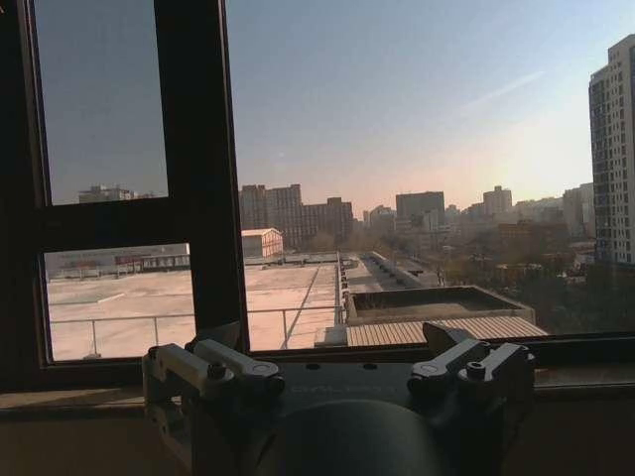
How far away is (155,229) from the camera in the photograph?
0.975 metres

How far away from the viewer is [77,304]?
3.379 ft

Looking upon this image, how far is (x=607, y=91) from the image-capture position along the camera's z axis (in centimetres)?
91.4

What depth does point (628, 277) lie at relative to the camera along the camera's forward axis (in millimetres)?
945

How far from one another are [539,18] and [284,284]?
89.0cm

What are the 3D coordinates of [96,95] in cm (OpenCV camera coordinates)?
(-55.5, -37.3, 98.6)

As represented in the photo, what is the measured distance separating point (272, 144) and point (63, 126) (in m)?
0.550

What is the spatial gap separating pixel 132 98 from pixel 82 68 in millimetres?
155

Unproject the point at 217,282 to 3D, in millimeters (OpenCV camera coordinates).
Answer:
(-236, 103, 963)

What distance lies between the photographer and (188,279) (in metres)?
0.988

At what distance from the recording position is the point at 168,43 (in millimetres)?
943

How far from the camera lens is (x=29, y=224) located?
1.006 meters

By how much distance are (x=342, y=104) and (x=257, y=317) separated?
582 millimetres

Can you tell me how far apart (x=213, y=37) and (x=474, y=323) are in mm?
946

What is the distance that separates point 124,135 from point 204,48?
0.301m

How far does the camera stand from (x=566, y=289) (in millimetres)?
959

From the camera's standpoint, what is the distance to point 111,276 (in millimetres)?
1021

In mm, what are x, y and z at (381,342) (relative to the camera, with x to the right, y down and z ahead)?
(173, 258, 977)
